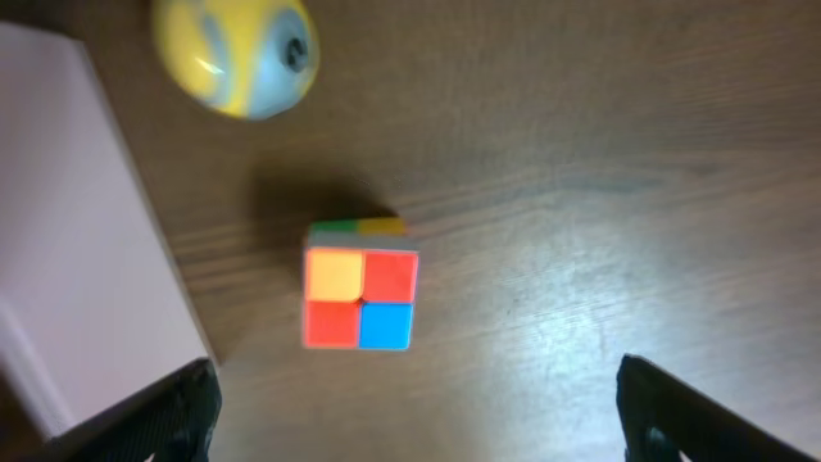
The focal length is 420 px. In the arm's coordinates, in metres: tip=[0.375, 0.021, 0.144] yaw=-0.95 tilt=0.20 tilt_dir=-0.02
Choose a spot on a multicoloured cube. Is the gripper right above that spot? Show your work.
Multicoloured cube: pixel (361, 250)
Going straight down, the gripper lands at: (382, 251)
Gap right in the picture ≈ -0.009 m
Gap up in the picture ≈ 0.001 m
Picture right, in the arm's axes = (cos(yaw), sin(yaw)) = (cos(-0.95), sin(-0.95)) = (0.582, -0.813)
Picture up, in the arm's axes = (-sin(yaw), cos(yaw)) = (0.813, 0.582)
Move = gap right × picture right + gap up × picture up = -0.009 × (0.582, -0.813) + 0.001 × (0.813, 0.582) = (-0.004, 0.008) m
Target = tip + move = (0.375, 0.021) + (-0.004, 0.008) = (0.371, 0.029) m
Distance to move = √((-0.004)² + 0.008²) = 0.009 m
Lined up (within 0.02 m)? 0.009 < 0.02, so yes
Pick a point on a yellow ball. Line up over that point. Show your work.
Yellow ball: pixel (237, 45)
Going straight down, the gripper lands at: (382, 251)
Gap right in the picture ≈ -0.052 m
Gap up in the picture ≈ 0.082 m
Picture right, in the arm's axes = (cos(yaw), sin(yaw)) = (cos(-0.95), sin(-0.95)) = (0.582, -0.813)
Picture up, in the arm's axes = (-sin(yaw), cos(yaw)) = (0.813, 0.582)
Move = gap right × picture right + gap up × picture up = -0.052 × (0.582, -0.813) + 0.082 × (0.813, 0.582) = (0.036, 0.090) m
Target = tip + move = (0.375, 0.021) + (0.036, 0.090) = (0.411, 0.111) m
Distance to move = √(0.036² + 0.090²) = 0.097 m
Lined up already (within 0.02 m)? 0.097 ≥ 0.02, so no
